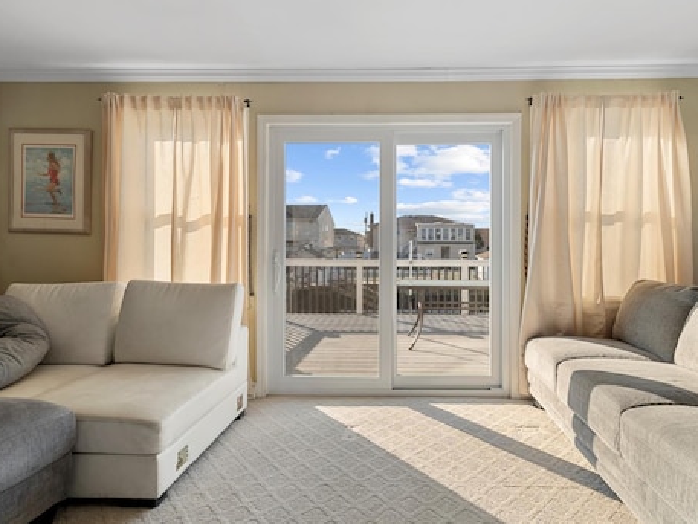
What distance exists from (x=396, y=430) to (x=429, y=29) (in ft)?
7.99

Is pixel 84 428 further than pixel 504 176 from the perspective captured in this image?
No

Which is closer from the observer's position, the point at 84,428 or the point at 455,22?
the point at 84,428

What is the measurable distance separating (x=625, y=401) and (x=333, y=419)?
5.88ft

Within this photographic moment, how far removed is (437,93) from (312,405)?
2.44 meters

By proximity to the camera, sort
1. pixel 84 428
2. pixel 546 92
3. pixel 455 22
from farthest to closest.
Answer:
pixel 546 92 > pixel 455 22 > pixel 84 428

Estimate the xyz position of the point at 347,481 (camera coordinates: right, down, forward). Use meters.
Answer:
(0.00, 1.07, 2.23)

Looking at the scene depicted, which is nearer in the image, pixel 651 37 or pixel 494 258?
pixel 651 37

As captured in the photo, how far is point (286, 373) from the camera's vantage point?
3573 mm

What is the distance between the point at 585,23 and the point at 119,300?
131 inches

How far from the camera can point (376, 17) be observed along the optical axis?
8.25 ft

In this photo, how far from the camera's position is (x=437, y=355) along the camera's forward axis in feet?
11.5

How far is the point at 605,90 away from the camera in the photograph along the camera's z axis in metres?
3.09

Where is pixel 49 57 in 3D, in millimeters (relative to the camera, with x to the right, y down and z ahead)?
(-2033, -1409, 3291)

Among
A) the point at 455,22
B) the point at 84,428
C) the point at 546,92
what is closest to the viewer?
the point at 84,428

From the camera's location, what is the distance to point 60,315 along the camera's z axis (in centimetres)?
297

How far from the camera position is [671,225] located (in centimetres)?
295

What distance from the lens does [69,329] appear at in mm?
2929

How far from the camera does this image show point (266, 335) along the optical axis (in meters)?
3.49

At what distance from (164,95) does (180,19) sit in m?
0.94

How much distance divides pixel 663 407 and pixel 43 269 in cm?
408

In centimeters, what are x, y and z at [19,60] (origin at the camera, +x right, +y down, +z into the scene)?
(-229, -142, 338)

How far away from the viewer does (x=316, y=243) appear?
352 centimetres
